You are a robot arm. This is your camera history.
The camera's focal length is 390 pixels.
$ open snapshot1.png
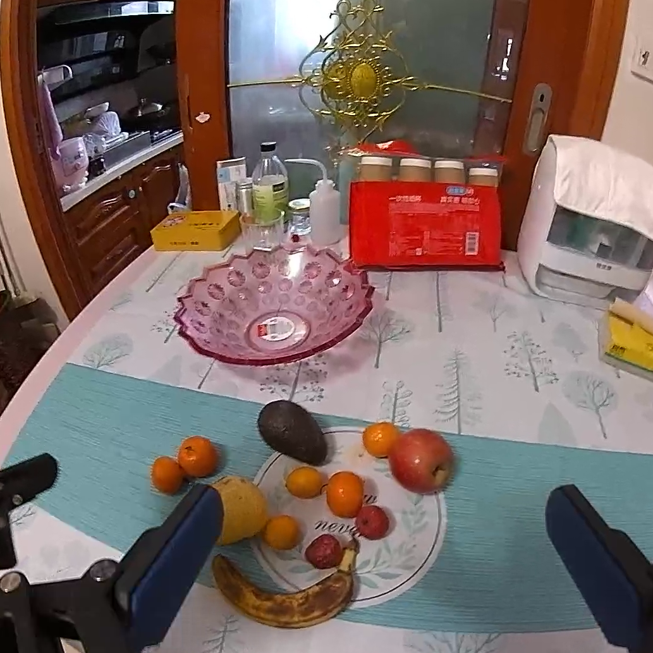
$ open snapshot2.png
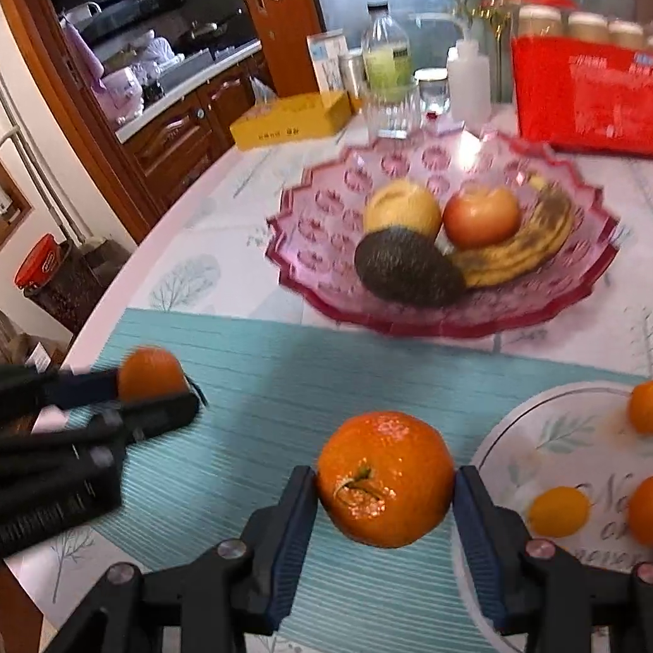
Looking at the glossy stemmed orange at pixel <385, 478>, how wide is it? about 1.7 inches
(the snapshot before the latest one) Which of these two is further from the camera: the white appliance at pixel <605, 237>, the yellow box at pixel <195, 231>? the yellow box
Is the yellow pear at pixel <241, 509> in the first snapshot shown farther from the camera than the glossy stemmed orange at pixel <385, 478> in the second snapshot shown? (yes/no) yes
